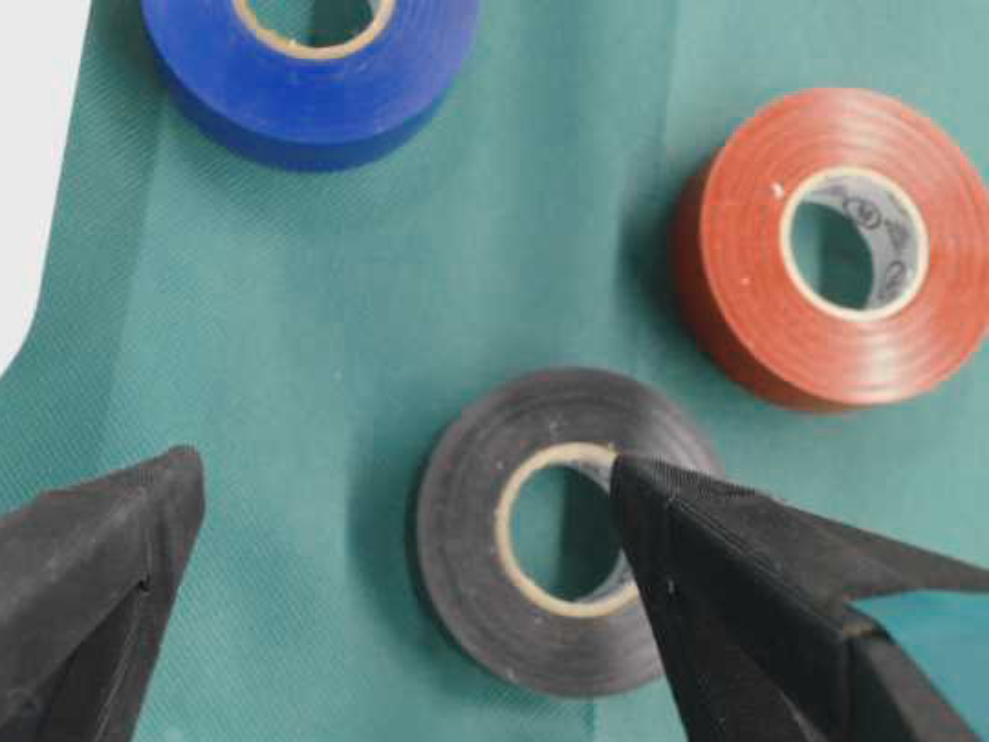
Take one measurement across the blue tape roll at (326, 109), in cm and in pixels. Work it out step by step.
True size: about 6.0 cm
Edge pixels: (171, 85), (449, 85)
Apparent size = 449 - 171 = 278 px
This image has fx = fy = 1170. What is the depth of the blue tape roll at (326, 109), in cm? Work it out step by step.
Depth = focal length * true size / apparent size = 1170 * 6.0 / 278 = 25.3 cm
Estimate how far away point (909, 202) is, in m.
0.27
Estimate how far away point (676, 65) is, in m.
0.28
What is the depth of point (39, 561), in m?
0.11
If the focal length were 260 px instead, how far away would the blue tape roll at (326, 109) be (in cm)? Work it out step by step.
Depth = focal length * true size / apparent size = 260 * 6.0 / 278 = 5.6 cm
